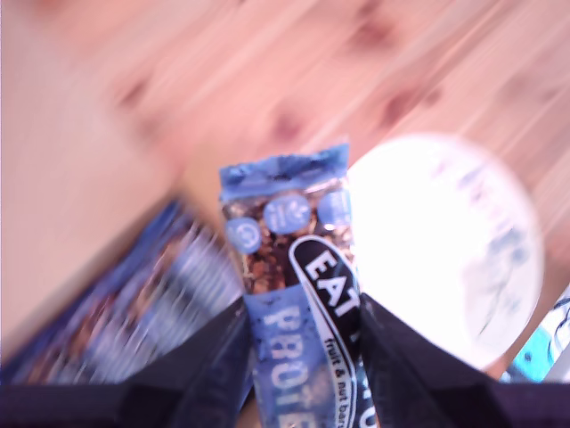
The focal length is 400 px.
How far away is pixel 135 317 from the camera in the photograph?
291mm

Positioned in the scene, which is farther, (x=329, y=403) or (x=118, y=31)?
(x=118, y=31)

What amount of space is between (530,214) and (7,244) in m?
0.467

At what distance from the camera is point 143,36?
1.228 feet

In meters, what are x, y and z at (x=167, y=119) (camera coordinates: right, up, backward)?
(-0.111, 0.089, -0.364)

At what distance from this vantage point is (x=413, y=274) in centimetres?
35.8

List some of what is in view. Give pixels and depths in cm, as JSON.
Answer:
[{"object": "snackbar", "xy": [295, 294], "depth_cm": 10.9}, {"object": "plate", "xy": [446, 241], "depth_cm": 36.7}]

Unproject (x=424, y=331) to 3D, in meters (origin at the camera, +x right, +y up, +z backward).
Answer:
(0.115, -0.097, -0.349)

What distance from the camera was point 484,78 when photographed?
1.362 ft

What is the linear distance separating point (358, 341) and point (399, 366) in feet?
0.091

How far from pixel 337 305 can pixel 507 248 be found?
32.1 cm

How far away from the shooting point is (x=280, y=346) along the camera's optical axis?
0.113 metres

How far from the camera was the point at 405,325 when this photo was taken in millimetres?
105

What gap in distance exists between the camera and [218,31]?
0.385 meters

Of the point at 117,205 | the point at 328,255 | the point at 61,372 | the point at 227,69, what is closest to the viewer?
the point at 328,255

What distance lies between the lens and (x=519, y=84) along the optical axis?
41.9 centimetres

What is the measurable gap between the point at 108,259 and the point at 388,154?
0.251 m

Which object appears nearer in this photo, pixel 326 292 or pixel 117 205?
pixel 326 292
